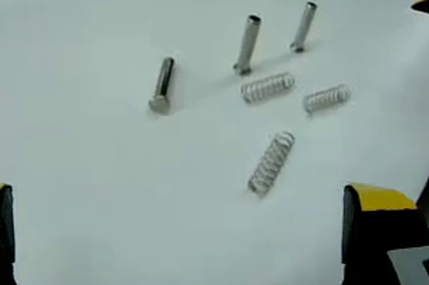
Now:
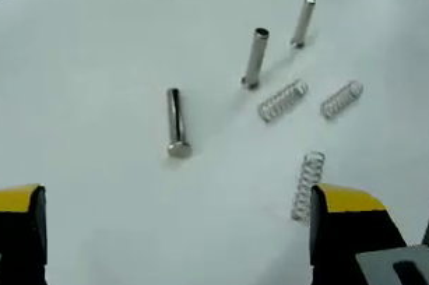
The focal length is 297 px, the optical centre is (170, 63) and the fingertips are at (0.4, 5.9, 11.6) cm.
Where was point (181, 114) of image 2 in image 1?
[171, 81]
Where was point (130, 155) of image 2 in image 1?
[116, 104]
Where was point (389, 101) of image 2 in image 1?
[378, 109]
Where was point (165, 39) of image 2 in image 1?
[176, 25]
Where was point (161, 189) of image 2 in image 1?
[135, 136]
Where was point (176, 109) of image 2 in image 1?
[167, 74]
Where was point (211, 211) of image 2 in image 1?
[174, 162]
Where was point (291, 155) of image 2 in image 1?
[262, 133]
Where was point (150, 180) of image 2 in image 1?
[127, 127]
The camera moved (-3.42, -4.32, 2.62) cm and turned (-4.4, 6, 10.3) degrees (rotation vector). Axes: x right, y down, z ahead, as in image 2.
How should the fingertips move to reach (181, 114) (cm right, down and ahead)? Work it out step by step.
Same point in image 1: (171, 81)
Lens distortion: small
Without the rotation = (171, 81) rotated by (4.4, -6, -10.3) degrees = (141, 61)
Parallax in y = 61 - 114 = -53 px
Pixels from centre = 61 - 63 = -2 px
Depth = (focal length * move down - pixels from centre * move ahead) / parallax = (297 * (-4.32) - (-2) * 2.62) / (-53) = (-1283.04 - (-5.24)) / (-53) = -1277.8 / (-53) = 24.1 cm
Right of the camera = (x - centre x) * depth / focal length = (181 - 170) * 24.1 / 297 = 0.9 cm
Down from the camera = (y - centre y) * depth / focal length = (114 - 63) * 24.1 / 297 = 4.1 cm
Offset = (right, down, depth) - fingertips = (0.9, 4.1, 24.1) - (0.4, 5.9, 11.6) = (0.5, -1.8, 12.5) cm
Between the fingers? no
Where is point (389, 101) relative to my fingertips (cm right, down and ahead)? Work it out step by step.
Same point in image 1: (378, 109)
Lens distortion: too large to triangulate
Estimated depth ≈ 23.7 cm
Right of the camera ≈ 22.0 cm
Down from the camera ≈ 3.9 cm
Offset = (right, down, depth) - fingertips = (22.0, 3.9, 23.7) - (0.4, 5.9, 11.6) = (21.6, -2.0, 12.1) cm
Between the fingers? no
